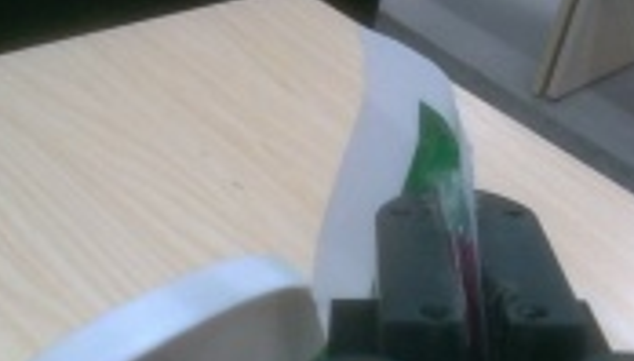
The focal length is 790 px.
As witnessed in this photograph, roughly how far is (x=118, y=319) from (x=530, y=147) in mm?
421

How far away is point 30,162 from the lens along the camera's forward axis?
44.0cm

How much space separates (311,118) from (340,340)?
16.81 inches

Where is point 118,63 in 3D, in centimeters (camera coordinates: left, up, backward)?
(12.8, 7.6, -52.8)

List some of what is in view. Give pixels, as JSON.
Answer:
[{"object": "thin strip", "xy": [406, 154]}]

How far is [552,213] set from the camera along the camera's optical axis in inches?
18.21

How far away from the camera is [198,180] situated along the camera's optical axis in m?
0.45

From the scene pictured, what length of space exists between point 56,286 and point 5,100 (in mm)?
158

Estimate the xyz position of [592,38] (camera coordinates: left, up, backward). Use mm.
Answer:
(-643, 331, -1809)

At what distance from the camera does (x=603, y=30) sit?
1.82 metres

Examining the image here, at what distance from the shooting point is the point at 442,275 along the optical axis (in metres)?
0.09

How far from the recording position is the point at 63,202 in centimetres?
41.9

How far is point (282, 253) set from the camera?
0.41 meters

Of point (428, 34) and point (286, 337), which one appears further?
point (428, 34)

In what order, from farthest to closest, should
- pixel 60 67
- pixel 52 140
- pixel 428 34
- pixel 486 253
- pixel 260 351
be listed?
1. pixel 428 34
2. pixel 60 67
3. pixel 52 140
4. pixel 260 351
5. pixel 486 253

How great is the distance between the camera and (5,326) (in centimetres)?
35.2

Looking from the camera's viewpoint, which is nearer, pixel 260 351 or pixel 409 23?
pixel 260 351
